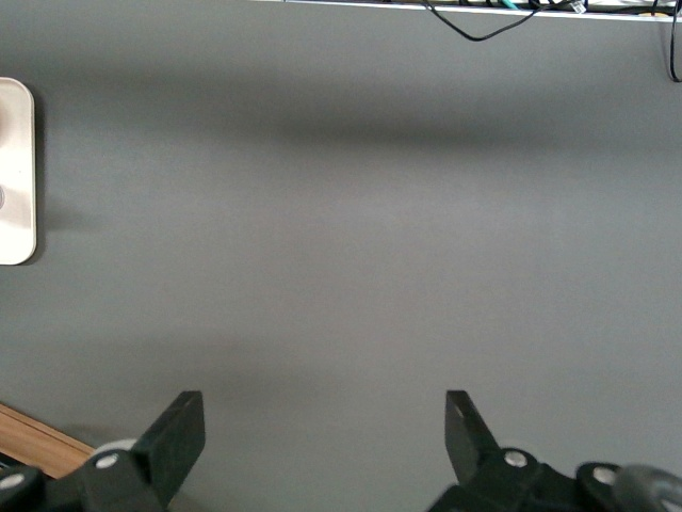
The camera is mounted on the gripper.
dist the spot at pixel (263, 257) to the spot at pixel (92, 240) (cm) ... 23.9
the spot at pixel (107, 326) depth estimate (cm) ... 60.9
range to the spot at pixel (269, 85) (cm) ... 58.8
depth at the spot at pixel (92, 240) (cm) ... 59.7
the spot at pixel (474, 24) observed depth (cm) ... 59.1
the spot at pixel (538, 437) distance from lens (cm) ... 65.6
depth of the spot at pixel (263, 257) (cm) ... 60.7
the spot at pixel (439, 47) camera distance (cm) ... 59.3
